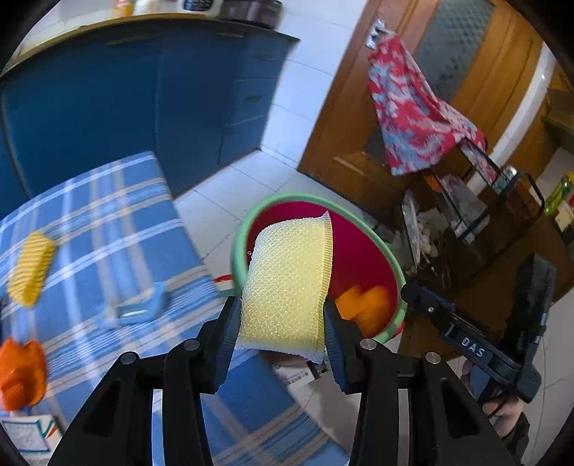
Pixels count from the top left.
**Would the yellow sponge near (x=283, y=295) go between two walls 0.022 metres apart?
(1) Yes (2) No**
(2)

